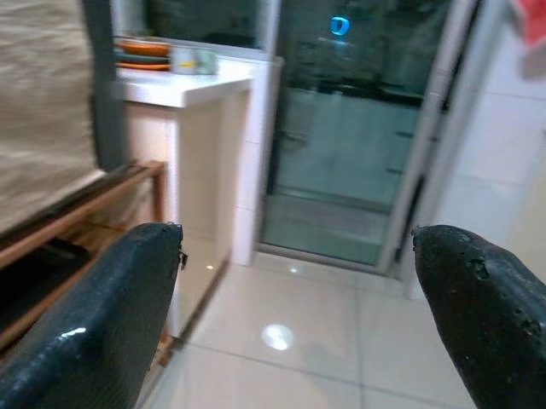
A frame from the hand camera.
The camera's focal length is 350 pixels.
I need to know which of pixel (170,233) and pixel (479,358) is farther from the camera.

Pixel (170,233).

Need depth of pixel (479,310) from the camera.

Roughly 2.8 inches.

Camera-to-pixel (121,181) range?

Roughly 25.4 inches.

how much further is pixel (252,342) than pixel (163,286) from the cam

Roughly 37.1 inches.

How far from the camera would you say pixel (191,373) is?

Roughly 36.5 inches.

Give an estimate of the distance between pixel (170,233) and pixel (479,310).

Roughly 3.0 inches.

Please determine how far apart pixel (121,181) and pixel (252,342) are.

Roughly 25.1 inches.

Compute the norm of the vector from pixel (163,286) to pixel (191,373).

Roughly 38.1 inches.

